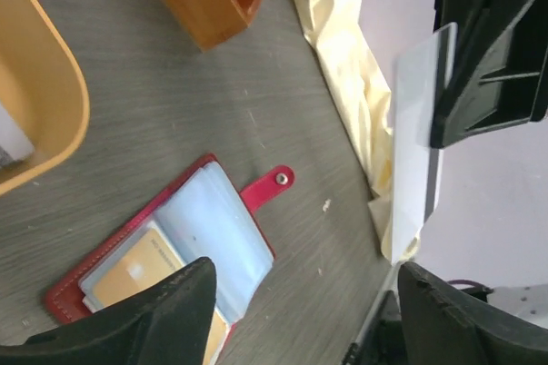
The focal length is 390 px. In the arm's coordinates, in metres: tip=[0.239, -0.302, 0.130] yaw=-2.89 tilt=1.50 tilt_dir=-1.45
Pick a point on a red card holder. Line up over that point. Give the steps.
Red card holder: pixel (64, 295)
Spot straight below the gripper: (105, 315)
Offset right in the picture ≈ -0.025 m
Offset up in the picture ≈ 0.001 m
Picture right, in the arm's axes = (cos(yaw), sin(yaw)) = (cos(-2.89), sin(-2.89)) = (-0.969, -0.249)
Picture up, in the arm's axes = (-sin(yaw), cos(yaw)) = (0.249, -0.969)
Move = offset right × picture right + offset up × picture up = -0.025 × (-0.969, -0.249) + 0.001 × (0.249, -0.969) = (0.024, 0.005) m
New position = tip + move = (0.239, -0.302) + (0.024, 0.005) = (0.263, -0.297) m
Distance to move = √(0.024² + 0.005²) = 0.025 m
Lined up before the move (within 0.02 m)? 0.025 ≥ 0.02, so no
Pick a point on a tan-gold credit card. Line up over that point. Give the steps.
Tan-gold credit card: pixel (149, 261)
Spot straight below the gripper: (105, 315)
Offset right in the picture ≈ 0.010 m
Offset up in the picture ≈ 0.032 m
Picture right, in the arm's axes = (cos(yaw), sin(yaw)) = (cos(-2.89), sin(-2.89)) = (-0.969, -0.249)
Picture up, in the arm's axes = (-sin(yaw), cos(yaw)) = (0.249, -0.969)
Move = offset right × picture right + offset up × picture up = 0.010 × (-0.969, -0.249) + 0.032 × (0.249, -0.969) = (-0.002, -0.033) m
New position = tip + move = (0.239, -0.302) + (-0.002, -0.033) = (0.237, -0.335) m
Distance to move = √((-0.002)² + (-0.033)²) = 0.033 m
Lined up before the move (within 0.02 m)? 0.033 ≥ 0.02, so no
